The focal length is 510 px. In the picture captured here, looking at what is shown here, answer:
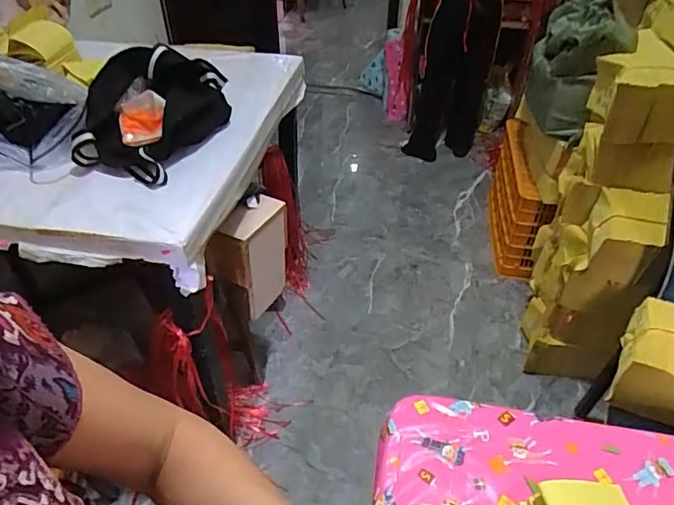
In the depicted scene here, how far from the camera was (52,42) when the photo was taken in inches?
57.20

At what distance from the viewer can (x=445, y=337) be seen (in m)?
1.781

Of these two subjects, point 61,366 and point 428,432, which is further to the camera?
point 428,432

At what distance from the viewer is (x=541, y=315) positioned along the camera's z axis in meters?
1.601

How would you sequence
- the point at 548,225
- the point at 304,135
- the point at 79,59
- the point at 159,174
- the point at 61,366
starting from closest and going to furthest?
the point at 61,366, the point at 159,174, the point at 79,59, the point at 548,225, the point at 304,135

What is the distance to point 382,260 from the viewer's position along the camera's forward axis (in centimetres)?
207.3

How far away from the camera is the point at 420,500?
667 mm

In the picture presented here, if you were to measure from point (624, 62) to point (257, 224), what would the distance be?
1.030m

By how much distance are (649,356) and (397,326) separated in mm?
901

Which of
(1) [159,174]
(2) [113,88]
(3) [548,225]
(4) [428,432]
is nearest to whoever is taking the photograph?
(4) [428,432]

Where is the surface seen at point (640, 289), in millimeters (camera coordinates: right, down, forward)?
(845, 103, 1417)

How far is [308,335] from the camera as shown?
5.836ft

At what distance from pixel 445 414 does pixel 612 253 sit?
0.806 meters

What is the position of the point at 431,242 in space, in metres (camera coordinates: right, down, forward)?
(0.408, -0.043, 2.203)

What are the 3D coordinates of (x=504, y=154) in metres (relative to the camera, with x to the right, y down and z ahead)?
(0.682, -0.400, 2.071)

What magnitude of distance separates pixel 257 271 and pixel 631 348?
99.5 cm

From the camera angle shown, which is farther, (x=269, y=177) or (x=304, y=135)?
(x=304, y=135)

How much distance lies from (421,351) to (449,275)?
415 mm

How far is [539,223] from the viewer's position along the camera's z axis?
1.770 m

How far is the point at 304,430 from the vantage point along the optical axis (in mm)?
1556

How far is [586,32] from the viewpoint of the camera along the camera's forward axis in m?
1.387

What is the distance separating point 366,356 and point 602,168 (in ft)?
3.039
